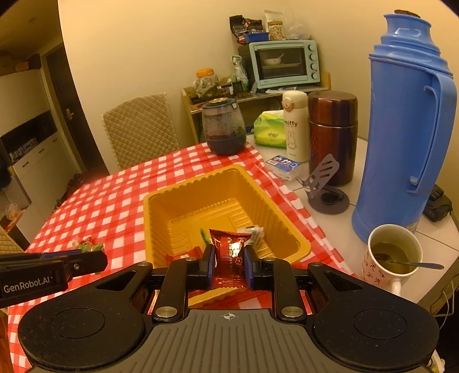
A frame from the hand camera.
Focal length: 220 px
To bring the camera into contact with one of the brown flask or the red snack packet at [229, 255], which needs less travel?
a) the brown flask b) the red snack packet
=> b
If you guide a person facing the camera toward the phone stand at [330, 206] by clock directions, with 12 straight ahead, is it closer to 3 o'clock or 9 o'clock?
a) 3 o'clock b) 9 o'clock
=> b
Suppose the brown flask is rotated so it points at the dark jar. Does it then point right or left in the camera's view?
a) right b) left
=> b
If this scene were split into depth-ordered layers for compositing, would the layer for the brown flask sit below the layer for the red snack packet at [229, 255]?
a) yes b) no
=> a
Zoomed in at the bottom of this image and scrolling up, which of the brown flask or the red snack packet at [229, 255] comes into view first?
a) the brown flask b) the red snack packet
=> b
Gust hitting the phone stand at [330, 206] on its centre-facing side: would it move right or left in the photo?
a) right b) left
=> a
